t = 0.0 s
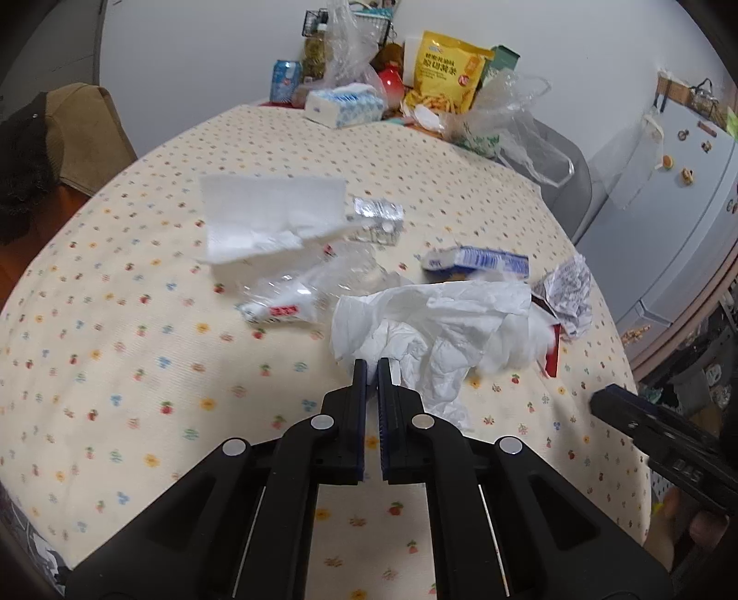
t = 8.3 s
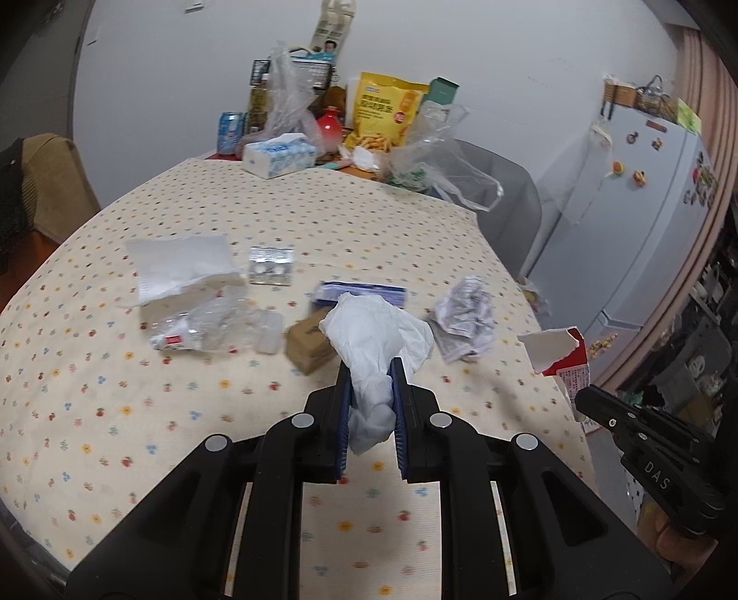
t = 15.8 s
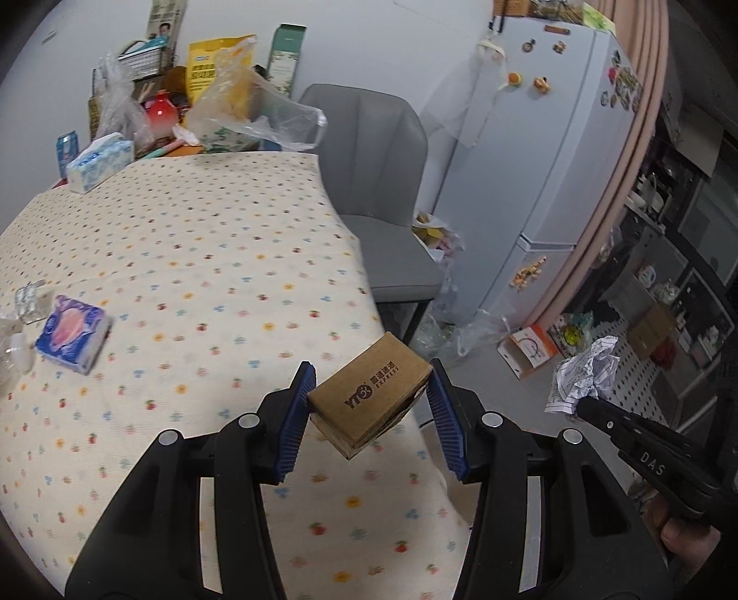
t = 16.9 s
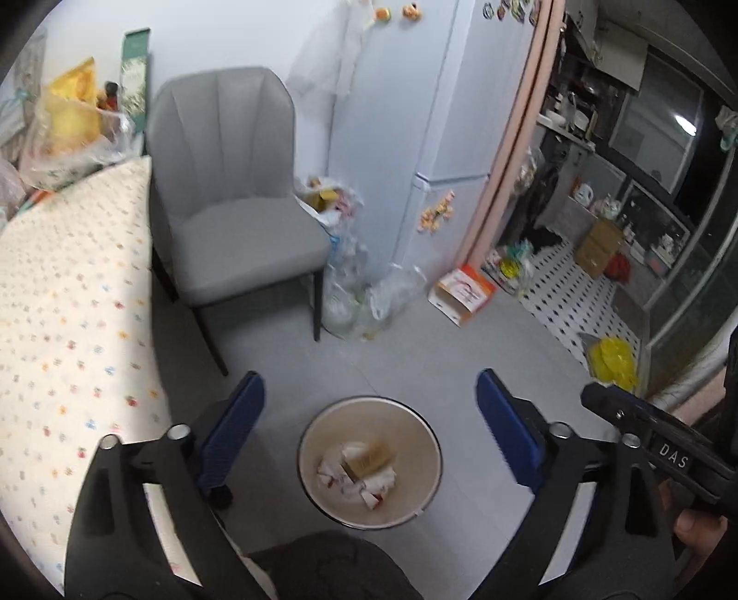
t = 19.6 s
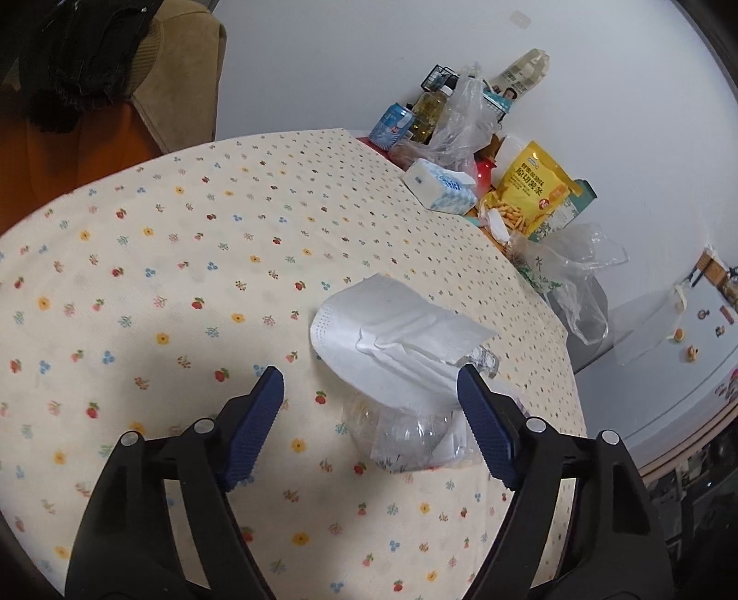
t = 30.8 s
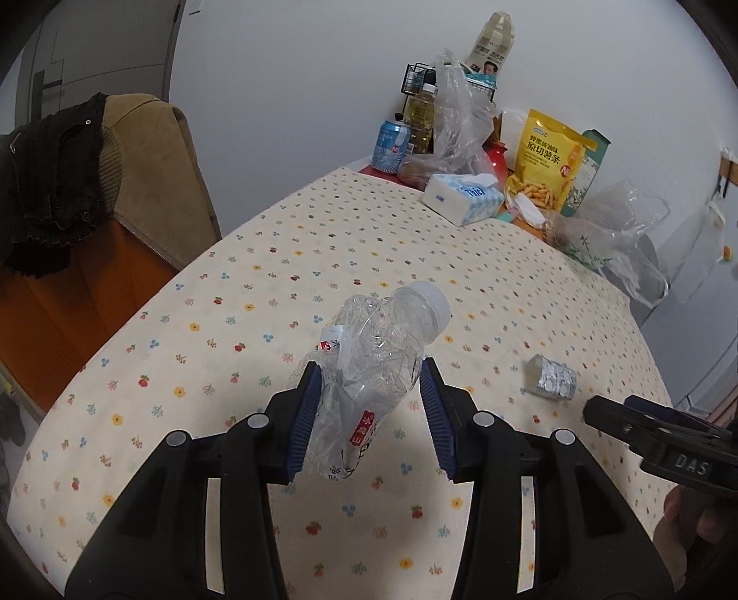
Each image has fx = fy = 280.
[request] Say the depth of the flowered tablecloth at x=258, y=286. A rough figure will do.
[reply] ~9 inches
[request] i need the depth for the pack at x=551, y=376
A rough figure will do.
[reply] ~7 inches
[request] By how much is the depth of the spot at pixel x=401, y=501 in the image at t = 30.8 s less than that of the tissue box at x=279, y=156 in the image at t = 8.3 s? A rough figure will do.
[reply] 14 inches
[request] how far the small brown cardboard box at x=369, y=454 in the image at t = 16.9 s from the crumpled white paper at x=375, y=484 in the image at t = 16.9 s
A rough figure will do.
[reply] ~3 inches
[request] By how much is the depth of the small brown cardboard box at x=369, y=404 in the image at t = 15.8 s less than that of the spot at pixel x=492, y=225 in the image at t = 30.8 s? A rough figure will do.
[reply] 15 inches
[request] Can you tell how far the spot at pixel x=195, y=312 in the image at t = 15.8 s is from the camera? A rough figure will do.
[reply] ~8 inches
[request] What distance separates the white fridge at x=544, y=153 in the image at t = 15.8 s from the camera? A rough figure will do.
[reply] ~28 inches
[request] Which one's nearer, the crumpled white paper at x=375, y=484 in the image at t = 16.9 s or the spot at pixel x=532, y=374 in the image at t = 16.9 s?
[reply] the crumpled white paper at x=375, y=484 in the image at t = 16.9 s
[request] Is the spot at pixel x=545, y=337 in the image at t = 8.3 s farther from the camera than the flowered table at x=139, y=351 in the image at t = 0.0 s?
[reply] yes
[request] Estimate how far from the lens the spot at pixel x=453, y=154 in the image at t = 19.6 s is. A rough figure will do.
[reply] ~22 inches
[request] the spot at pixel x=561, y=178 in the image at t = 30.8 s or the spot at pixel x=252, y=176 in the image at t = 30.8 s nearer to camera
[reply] the spot at pixel x=561, y=178 in the image at t = 30.8 s
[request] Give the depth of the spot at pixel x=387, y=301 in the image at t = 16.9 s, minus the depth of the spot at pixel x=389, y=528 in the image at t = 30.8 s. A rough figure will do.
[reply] 32 inches
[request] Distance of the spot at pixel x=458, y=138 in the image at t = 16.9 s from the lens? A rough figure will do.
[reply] ~30 inches
